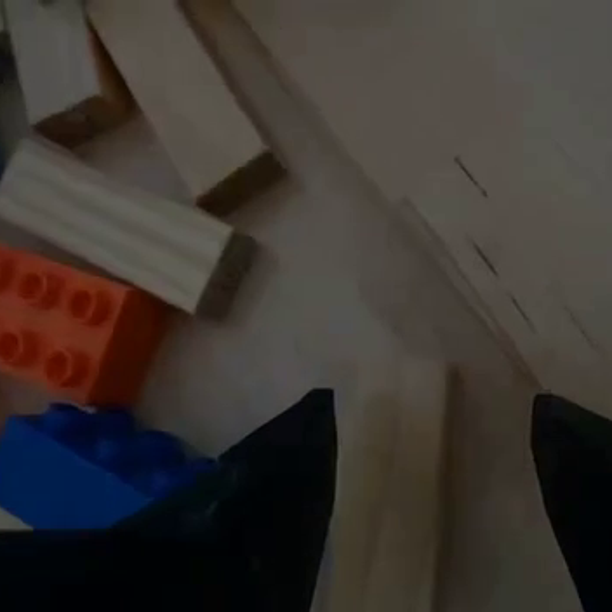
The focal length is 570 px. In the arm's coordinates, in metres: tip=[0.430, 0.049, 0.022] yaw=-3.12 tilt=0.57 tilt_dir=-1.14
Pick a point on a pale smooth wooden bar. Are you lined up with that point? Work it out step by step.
Pale smooth wooden bar: pixel (392, 487)
Where the gripper would land: (461, 410)
Gap right in the picture: about -0.016 m
Gap up in the picture: about -0.020 m
Picture right, in the arm's axes = (cos(yaw), sin(yaw)) = (cos(-3.12), sin(-3.12)) = (-1.000, -0.022)
Picture up, in the arm's axes = (-sin(yaw), cos(yaw)) = (0.022, -1.000)
Move = gap right * picture right + gap up * picture up = -0.016 * (-1.000, -0.022) + (-0.020) * (0.022, -1.000) = (0.016, 0.020) m
New position = tip + move = (0.430, 0.049) + (0.016, 0.020) = (0.446, 0.069) m
Length of the move = sqrt(0.016^2 + 0.020^2) = 0.026 m
Lined up (within 0.02 m)? 0.026 >= 0.02, so no
